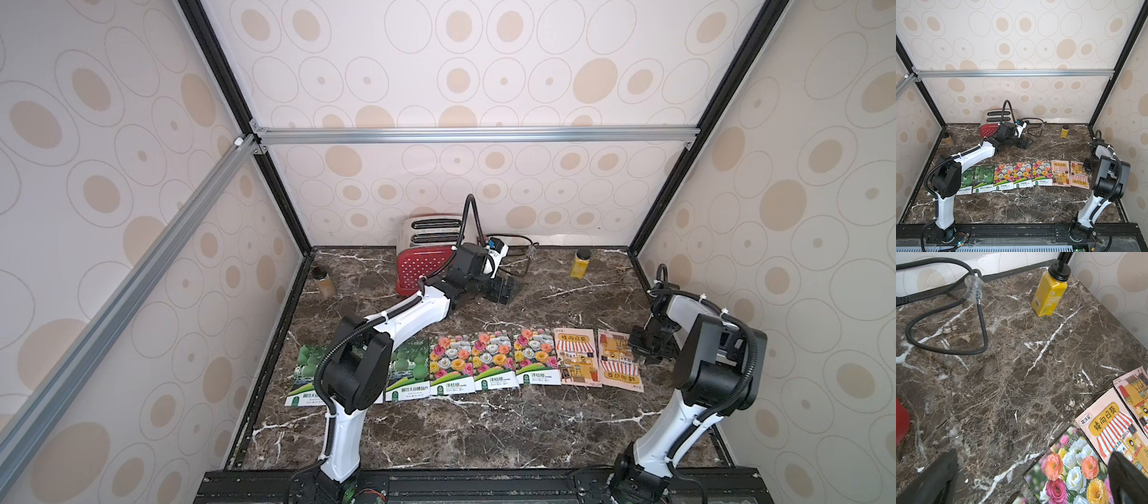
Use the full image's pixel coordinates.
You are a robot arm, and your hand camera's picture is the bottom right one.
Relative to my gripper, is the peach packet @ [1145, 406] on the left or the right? right
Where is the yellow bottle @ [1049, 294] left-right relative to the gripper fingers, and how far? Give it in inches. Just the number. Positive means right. 1.4
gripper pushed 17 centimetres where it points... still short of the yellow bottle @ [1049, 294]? Yes.
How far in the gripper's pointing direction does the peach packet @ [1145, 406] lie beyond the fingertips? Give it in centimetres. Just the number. 23.6
